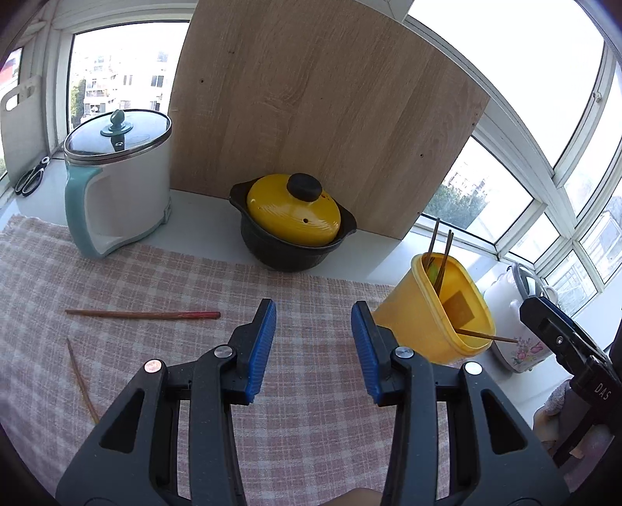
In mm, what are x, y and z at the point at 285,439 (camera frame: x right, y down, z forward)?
(-29, 209, 197)

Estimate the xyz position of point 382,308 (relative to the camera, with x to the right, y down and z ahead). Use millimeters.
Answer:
(99, 86, 320)

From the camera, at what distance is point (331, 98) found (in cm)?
32.5

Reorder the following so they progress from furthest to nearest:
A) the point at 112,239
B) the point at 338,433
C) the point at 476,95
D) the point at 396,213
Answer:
the point at 396,213, the point at 476,95, the point at 112,239, the point at 338,433

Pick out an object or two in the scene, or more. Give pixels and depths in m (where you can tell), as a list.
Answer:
- red-tipped chopstick [143, 313]: 0.225 m
- yellow lid [294, 221]: 0.306 m
- wooden board [318, 108]: 0.335 m
- thinner wooden chopstick [79, 379]

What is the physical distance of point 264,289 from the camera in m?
0.326

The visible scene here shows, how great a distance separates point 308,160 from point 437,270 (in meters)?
0.274

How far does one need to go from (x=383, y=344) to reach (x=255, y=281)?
0.883 feet

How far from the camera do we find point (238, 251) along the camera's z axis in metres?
0.353

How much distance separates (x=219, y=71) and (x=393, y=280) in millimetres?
476

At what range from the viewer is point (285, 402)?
229mm

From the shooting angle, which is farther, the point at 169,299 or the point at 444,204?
the point at 444,204

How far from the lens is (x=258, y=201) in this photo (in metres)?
0.314

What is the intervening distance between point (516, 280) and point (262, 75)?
62.6cm

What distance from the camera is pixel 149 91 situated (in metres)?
0.332

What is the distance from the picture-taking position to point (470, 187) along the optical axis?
0.601 m

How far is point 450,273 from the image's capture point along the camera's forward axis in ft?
1.022

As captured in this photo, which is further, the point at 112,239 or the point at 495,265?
the point at 495,265
